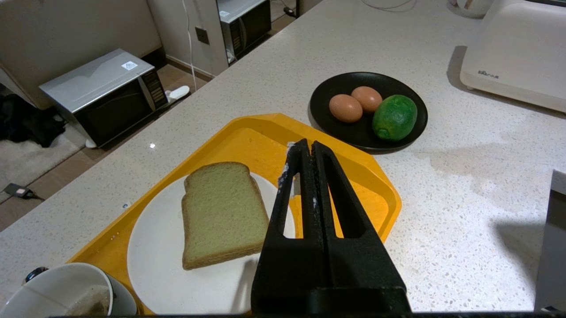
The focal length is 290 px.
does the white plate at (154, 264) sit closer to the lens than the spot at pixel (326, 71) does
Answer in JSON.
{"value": true}

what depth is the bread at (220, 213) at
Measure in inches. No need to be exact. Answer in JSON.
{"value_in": 15}

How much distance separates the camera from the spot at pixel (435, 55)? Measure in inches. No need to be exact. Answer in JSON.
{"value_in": 26}

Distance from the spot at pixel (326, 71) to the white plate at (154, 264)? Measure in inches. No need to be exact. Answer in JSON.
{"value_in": 19}

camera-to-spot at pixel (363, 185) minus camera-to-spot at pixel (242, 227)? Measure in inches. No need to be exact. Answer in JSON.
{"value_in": 3}

